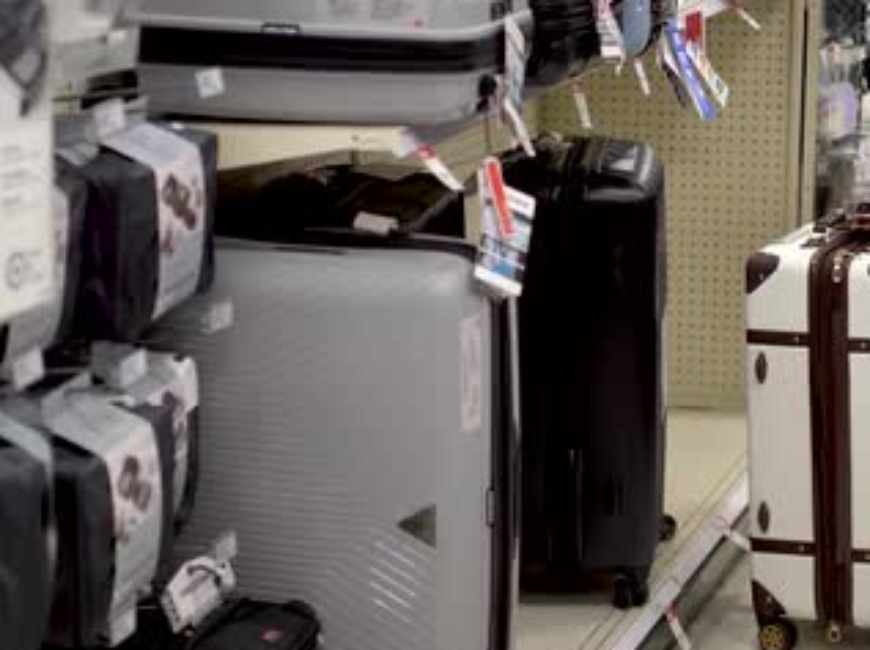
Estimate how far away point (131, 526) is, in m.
2.840
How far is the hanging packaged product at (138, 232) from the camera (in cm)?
296.3
